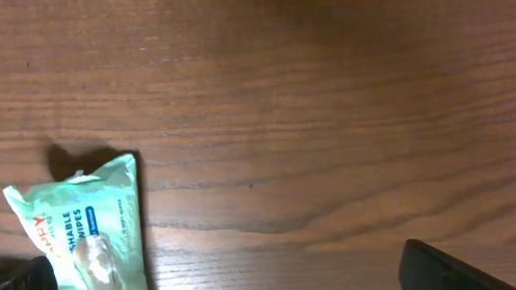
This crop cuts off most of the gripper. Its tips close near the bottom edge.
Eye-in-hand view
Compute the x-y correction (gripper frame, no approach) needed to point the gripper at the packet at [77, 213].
0.083 m left, 0.041 m down
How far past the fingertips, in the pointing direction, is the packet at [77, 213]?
0.092 m
